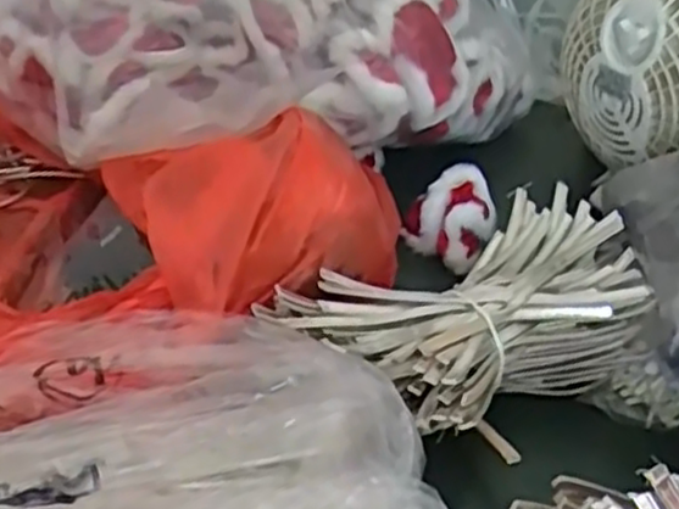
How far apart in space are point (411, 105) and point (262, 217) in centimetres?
22.5

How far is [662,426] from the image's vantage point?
1.791 ft

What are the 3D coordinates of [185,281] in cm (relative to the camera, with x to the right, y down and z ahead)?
(-8.8, 1.6, 50.0)

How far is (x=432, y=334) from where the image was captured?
503 mm

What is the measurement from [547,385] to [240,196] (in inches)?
9.08

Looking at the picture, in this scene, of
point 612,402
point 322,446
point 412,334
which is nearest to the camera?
point 322,446

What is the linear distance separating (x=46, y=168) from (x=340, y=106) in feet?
0.83

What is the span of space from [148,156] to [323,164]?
0.11 m

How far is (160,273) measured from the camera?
20.00 inches

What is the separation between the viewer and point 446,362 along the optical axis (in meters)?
0.49

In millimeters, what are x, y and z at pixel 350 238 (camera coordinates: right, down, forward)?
(7, -11, 558)

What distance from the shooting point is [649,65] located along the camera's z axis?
0.62 m

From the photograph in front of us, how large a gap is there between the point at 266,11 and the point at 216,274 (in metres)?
0.25

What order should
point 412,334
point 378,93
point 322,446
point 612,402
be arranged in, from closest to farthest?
point 322,446, point 412,334, point 612,402, point 378,93

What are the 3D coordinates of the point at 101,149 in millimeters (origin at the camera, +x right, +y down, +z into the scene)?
(-156, -69, 570)

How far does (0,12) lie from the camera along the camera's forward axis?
2.388 ft

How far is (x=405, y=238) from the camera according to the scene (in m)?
0.68

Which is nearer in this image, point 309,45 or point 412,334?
point 412,334

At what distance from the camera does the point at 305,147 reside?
0.53m

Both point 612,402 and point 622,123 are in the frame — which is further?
point 622,123

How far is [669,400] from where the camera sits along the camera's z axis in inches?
21.52

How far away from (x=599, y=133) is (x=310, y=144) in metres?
0.28
